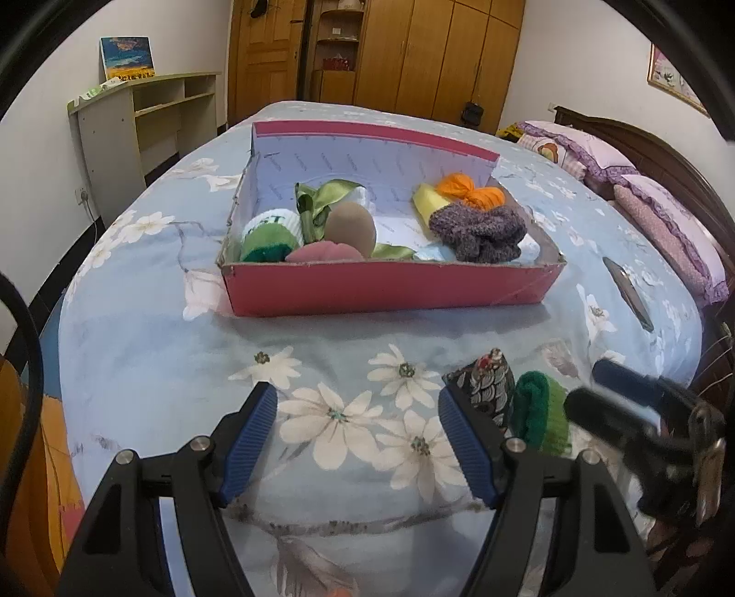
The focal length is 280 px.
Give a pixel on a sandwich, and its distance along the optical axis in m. Not in view
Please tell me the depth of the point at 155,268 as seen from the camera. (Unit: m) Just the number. 0.190
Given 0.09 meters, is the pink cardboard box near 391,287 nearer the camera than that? No
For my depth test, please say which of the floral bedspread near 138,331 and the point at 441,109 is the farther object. point at 441,109
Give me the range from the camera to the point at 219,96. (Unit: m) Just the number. 2.136
